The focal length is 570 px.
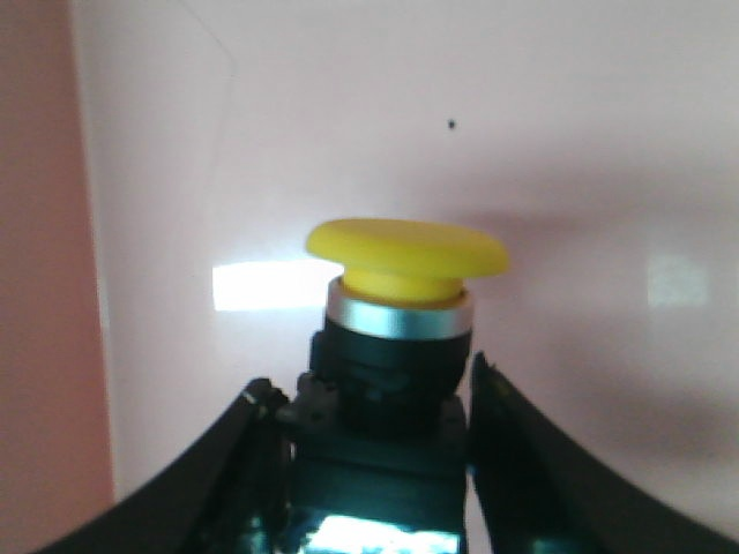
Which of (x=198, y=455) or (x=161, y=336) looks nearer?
(x=198, y=455)

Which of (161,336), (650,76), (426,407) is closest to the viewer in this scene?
(426,407)

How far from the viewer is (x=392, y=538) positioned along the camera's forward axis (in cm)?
9.7

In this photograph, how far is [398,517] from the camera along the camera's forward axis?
0.096 meters

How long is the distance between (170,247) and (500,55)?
0.132 metres

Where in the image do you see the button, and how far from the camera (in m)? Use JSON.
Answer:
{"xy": [398, 347], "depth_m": 0.097}

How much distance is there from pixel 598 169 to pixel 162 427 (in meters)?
0.177

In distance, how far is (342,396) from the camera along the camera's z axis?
0.332 feet

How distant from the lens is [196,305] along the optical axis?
0.674ft

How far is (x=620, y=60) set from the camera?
0.605ft

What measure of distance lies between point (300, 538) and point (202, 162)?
0.143 metres

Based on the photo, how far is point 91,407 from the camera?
0.194 metres

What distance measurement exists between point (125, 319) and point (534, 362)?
146 mm

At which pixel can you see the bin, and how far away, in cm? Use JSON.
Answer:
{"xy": [577, 139], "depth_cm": 18.8}

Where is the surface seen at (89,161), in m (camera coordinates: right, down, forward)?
(-0.095, -0.035, 0.197)

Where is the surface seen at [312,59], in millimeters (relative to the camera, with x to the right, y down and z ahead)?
(-18, -71, 197)

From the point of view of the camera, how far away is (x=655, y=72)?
0.183 metres

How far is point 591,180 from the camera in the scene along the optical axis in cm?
18.8
